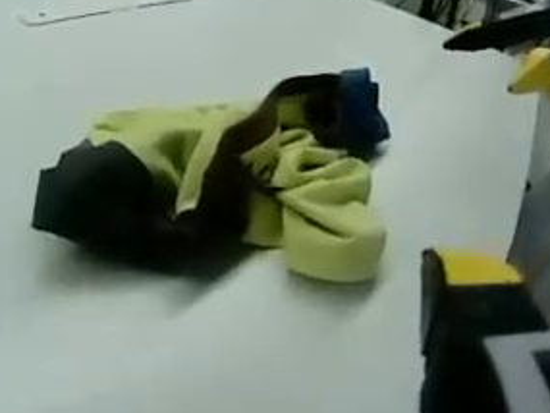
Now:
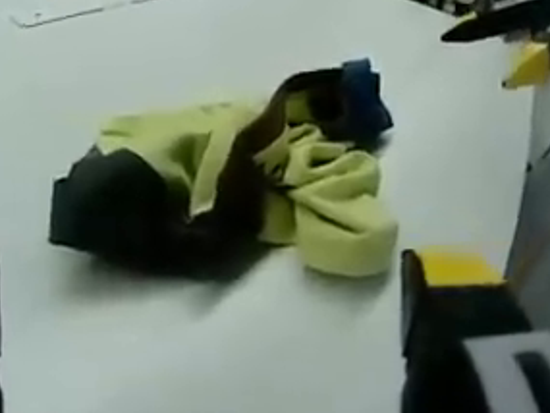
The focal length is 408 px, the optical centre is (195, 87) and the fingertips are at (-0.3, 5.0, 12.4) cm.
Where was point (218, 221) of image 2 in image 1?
[201, 218]
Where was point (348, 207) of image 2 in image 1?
[336, 212]
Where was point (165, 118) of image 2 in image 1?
[159, 116]
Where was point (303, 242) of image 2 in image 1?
[290, 245]
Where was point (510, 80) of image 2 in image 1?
[516, 84]
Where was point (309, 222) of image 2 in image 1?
[297, 226]
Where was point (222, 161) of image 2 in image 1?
[209, 158]
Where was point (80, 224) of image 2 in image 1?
[65, 213]
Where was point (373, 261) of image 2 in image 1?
[360, 267]
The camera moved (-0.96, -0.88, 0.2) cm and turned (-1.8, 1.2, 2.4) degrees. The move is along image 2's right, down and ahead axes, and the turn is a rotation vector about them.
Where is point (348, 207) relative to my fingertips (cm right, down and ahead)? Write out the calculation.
In image 1: (336, 212)
Lens distortion: too large to triangulate
Depth by eye ≈ 22.4 cm
Right of the camera ≈ 9.1 cm
Down from the camera ≈ 7.2 cm
Offset = (right, down, depth) - fingertips = (9.1, 7.2, 22.4) - (-0.3, 5.0, 12.4) = (9.4, 2.2, 10.0) cm
Would the fingertips close on that exact spot? no
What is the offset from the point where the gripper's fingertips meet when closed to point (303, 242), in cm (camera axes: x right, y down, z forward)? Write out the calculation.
In image 1: (290, 245)
Lens distortion: too large to triangulate
Depth by eye ≈ 21.8 cm
Right of the camera ≈ 6.3 cm
Down from the camera ≈ 8.9 cm
Offset = (right, down, depth) - fingertips = (6.3, 8.9, 21.8) - (-0.3, 5.0, 12.4) = (6.6, 3.9, 9.4) cm
Would the fingertips close on that exact spot? no
